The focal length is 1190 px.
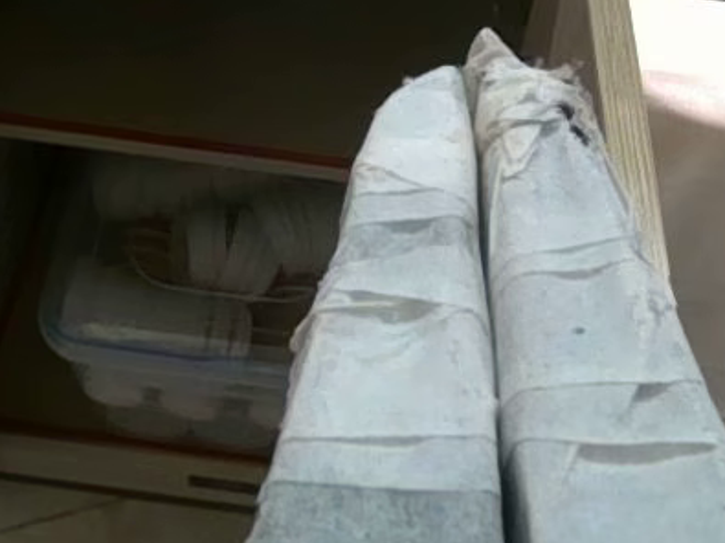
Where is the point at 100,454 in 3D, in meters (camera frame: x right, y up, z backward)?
(-0.257, -0.175, -1.175)

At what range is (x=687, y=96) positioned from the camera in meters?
0.702

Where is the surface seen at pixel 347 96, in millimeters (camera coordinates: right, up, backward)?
(-12, 126, -845)

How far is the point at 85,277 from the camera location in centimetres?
102.2

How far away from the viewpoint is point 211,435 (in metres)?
1.155

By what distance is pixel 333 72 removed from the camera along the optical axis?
0.856 m

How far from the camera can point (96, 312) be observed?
39.95 inches

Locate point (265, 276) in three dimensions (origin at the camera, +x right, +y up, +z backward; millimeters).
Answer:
(-88, -2, -1054)

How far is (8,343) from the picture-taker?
1.173m

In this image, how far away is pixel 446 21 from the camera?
2.912 feet

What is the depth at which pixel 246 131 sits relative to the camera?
82.7 cm

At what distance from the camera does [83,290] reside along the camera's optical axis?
1.018m
